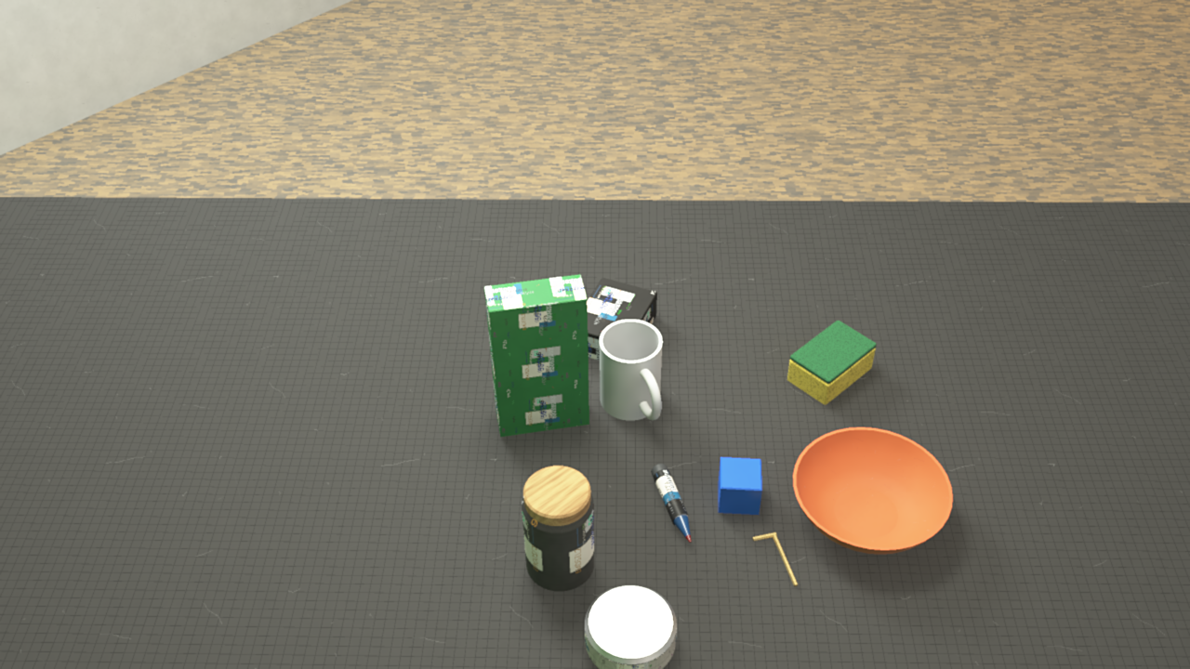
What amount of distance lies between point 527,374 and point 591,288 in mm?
264

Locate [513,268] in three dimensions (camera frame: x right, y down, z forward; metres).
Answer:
(-0.102, -0.083, 1.545)

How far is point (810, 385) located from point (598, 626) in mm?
401

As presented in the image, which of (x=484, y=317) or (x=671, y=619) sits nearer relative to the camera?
(x=671, y=619)

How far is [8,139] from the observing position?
127.27 inches

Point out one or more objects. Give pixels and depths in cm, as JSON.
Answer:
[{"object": "hex key", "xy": [781, 553], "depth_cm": 122.0}, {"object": "cube", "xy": [740, 486], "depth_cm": 123.4}]

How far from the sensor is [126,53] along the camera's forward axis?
3356 mm

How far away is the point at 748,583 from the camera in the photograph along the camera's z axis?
1199 mm

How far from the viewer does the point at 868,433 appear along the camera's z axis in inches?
50.47

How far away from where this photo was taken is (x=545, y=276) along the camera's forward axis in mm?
1534

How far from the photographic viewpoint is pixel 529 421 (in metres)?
1.330

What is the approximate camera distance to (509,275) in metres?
1.536

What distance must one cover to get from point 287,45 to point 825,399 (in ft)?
8.892

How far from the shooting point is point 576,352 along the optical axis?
1272 mm

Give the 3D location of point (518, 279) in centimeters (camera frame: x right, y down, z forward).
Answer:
(-9.6, -6.9, 153.0)

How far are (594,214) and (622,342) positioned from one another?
314 millimetres

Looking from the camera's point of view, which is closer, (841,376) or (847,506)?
(847,506)

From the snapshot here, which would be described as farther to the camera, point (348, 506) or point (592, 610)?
point (348, 506)
